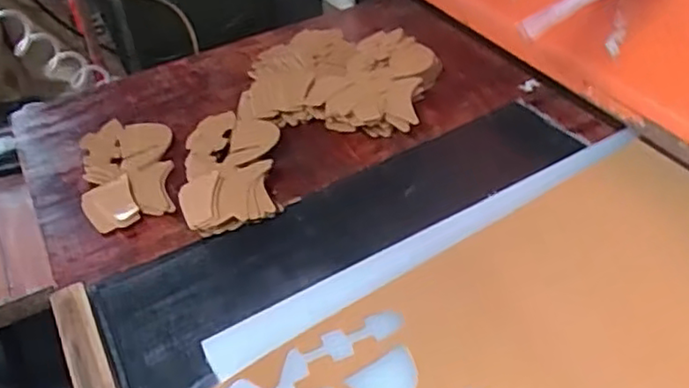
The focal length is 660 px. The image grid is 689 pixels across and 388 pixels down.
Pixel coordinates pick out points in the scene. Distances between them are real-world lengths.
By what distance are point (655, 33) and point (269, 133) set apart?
449 millimetres

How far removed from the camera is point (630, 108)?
0.71 meters

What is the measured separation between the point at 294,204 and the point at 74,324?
26.7 cm

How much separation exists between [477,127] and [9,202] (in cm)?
86.2

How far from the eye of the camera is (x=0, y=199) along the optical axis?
1191 millimetres

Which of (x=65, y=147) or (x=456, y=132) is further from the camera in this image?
(x=65, y=147)

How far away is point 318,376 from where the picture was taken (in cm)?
55.7

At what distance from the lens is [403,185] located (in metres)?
0.76

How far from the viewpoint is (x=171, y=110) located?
93.6 cm

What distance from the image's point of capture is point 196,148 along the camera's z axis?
86.3 centimetres

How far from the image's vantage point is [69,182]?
840 mm

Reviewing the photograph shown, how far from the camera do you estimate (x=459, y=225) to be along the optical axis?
26.85 inches

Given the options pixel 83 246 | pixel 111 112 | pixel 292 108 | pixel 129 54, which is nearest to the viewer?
pixel 83 246

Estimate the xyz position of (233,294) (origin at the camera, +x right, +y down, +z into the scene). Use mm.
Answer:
(-113, 102, 669)

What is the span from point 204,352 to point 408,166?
1.059 ft

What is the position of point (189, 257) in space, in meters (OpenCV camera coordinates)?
(-0.168, 0.069, 0.711)

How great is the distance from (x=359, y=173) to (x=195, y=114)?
0.979ft

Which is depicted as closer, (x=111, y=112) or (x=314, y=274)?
(x=314, y=274)

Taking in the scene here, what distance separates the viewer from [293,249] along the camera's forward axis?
28.01 inches

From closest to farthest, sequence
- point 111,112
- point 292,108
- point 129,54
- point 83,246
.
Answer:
point 83,246 → point 292,108 → point 111,112 → point 129,54

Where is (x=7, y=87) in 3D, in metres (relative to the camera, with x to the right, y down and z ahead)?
(-1.256, -0.396, 2.443)

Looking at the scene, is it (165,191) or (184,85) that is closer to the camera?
(165,191)

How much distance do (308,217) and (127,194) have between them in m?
0.23
